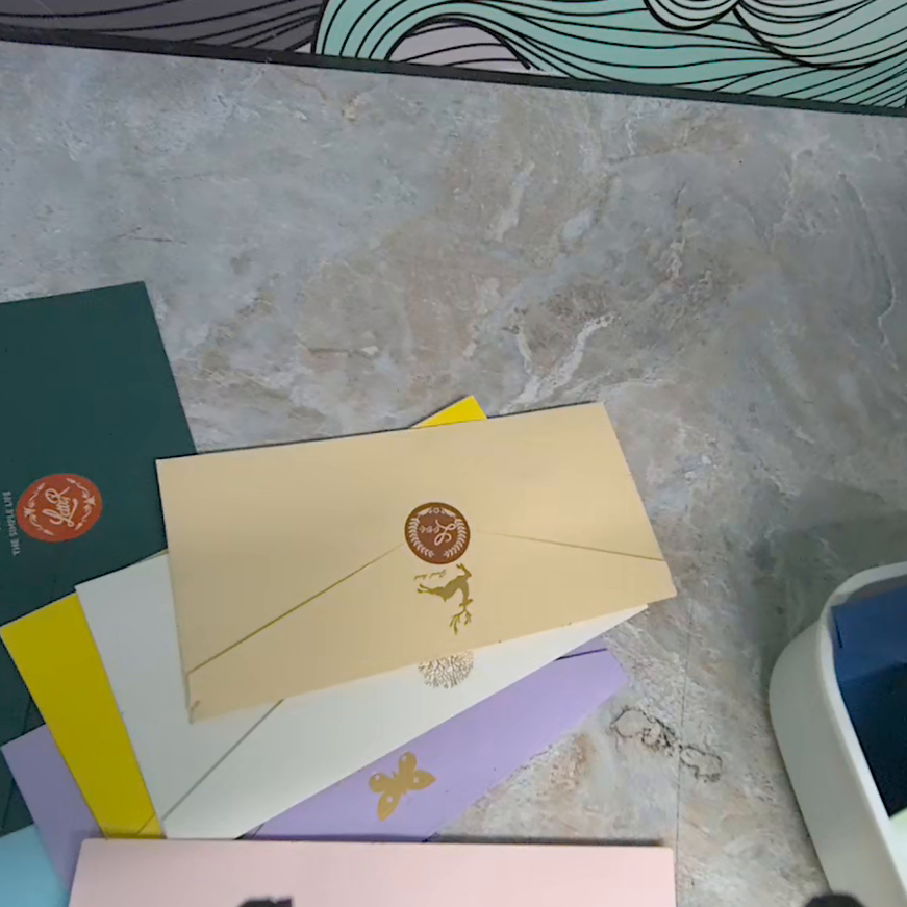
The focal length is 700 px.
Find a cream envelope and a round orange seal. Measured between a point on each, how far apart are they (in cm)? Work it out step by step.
Cream envelope: at (363, 555), depth ~ 31.7 cm
Round orange seal: at (57, 511), depth ~ 28.9 cm
Gap across the image ~ 12.1 cm
Depth gap = 31.7 - 28.9 = 2.8 cm
Straight-line distance = sqrt(gap across the image**2 + depth gap**2) = sqrt(12.1**2 + 2.8**2) = 12.4 cm
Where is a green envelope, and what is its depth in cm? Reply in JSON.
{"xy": [23, 395], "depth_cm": 30.6}
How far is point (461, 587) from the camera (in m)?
0.322
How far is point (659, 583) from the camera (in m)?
0.348
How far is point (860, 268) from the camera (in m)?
0.518
